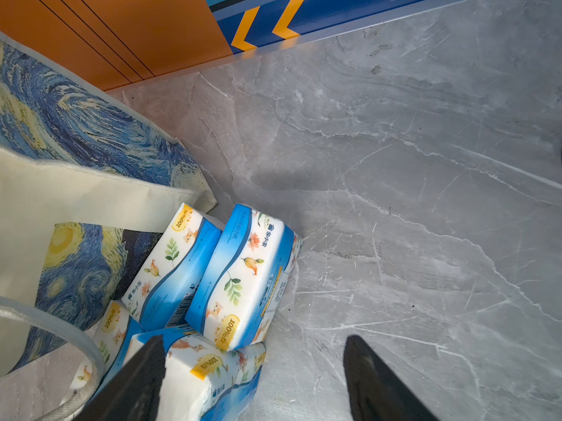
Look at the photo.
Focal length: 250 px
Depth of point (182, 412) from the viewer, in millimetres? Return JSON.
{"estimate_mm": 190}

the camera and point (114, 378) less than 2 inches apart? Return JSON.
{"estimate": false}

